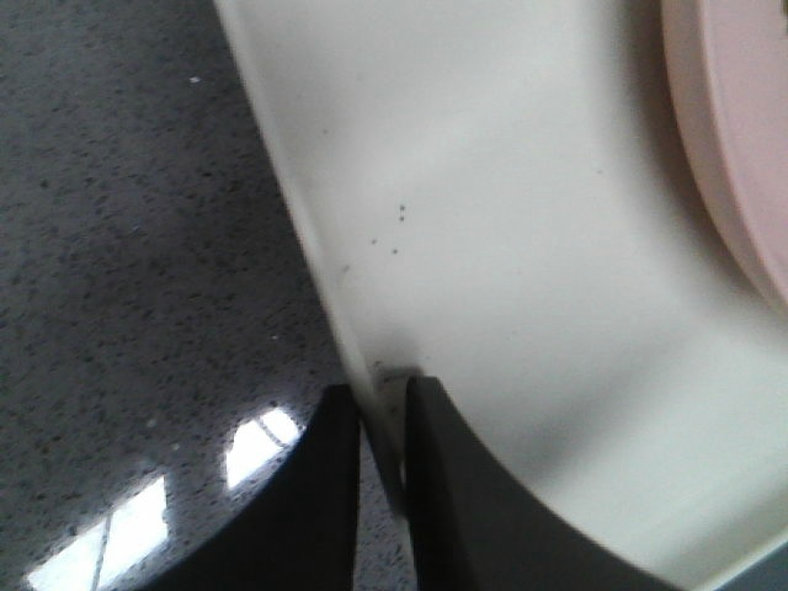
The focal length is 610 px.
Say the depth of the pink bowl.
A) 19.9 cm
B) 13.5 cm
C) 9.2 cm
B

